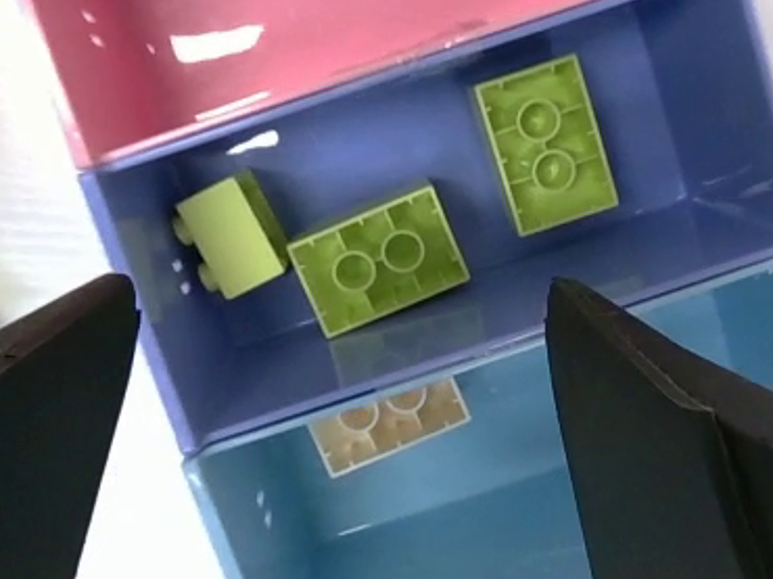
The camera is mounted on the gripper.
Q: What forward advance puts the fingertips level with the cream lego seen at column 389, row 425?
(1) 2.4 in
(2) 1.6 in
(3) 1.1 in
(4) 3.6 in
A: 3
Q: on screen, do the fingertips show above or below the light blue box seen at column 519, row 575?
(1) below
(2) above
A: 2
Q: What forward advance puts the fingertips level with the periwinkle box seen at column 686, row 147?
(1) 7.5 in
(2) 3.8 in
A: 2
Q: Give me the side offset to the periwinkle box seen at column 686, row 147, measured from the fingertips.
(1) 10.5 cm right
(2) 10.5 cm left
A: 1
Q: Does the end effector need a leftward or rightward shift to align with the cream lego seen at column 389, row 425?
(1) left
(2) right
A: 2
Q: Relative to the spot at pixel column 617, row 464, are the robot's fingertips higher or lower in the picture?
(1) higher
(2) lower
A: 1
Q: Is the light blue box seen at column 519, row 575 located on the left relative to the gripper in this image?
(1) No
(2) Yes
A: 1
